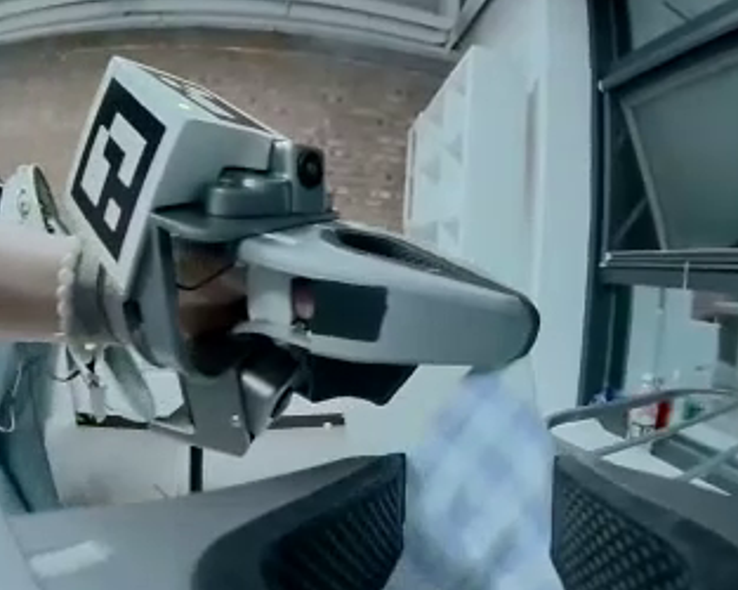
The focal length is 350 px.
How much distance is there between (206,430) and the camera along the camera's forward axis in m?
0.158

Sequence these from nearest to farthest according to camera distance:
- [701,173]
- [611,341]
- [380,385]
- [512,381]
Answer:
[512,381] < [380,385] < [701,173] < [611,341]

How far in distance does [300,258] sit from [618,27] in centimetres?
194.7

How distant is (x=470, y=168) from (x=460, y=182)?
6.6cm

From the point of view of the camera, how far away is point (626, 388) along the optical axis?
128.3 centimetres

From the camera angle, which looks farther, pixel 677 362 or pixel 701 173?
pixel 677 362

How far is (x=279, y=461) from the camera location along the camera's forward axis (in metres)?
1.864

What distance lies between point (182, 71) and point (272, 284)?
2578 mm

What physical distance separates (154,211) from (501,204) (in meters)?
1.252

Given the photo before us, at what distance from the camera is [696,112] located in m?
0.828

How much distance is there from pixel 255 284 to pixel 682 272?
1225 millimetres

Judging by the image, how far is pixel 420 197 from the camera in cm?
180.9

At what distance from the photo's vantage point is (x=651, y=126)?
3.445 ft

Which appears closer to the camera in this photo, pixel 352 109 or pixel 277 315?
pixel 277 315

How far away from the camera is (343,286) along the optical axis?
0.381 ft

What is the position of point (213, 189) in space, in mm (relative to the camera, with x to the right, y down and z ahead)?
(-55, -35, 124)

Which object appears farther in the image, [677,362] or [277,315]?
[677,362]

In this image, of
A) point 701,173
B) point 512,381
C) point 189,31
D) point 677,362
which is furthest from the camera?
point 189,31

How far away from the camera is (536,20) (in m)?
1.200

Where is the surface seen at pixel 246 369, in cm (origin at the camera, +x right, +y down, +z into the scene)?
(-5.2, 3.1, 15.2)

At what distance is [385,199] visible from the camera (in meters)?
2.226

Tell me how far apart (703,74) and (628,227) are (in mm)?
672

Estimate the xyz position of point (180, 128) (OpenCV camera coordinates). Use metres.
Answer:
(-0.060, -0.049, 0.104)
